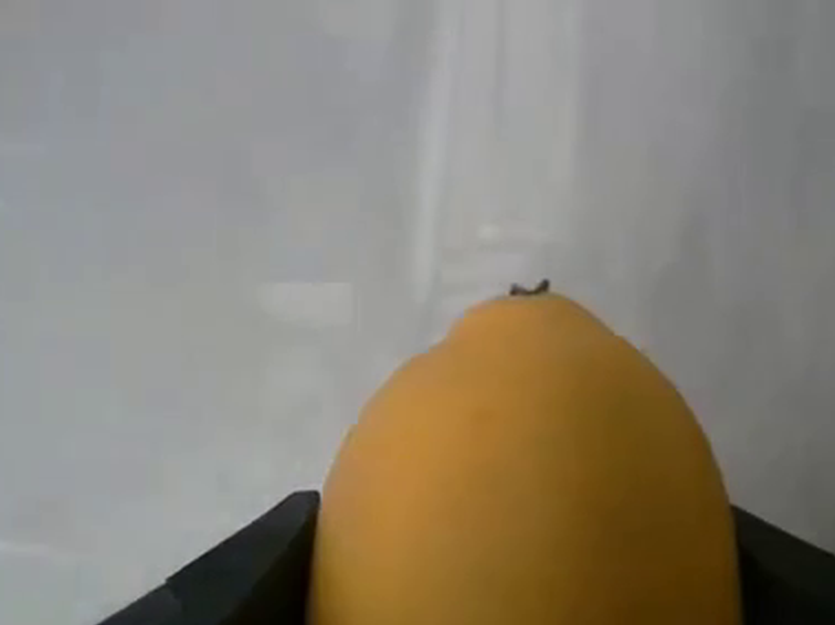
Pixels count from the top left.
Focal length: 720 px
the yellow-orange egg-shaped fruit at (x=522, y=551) from gripper fingertips - 0.037m
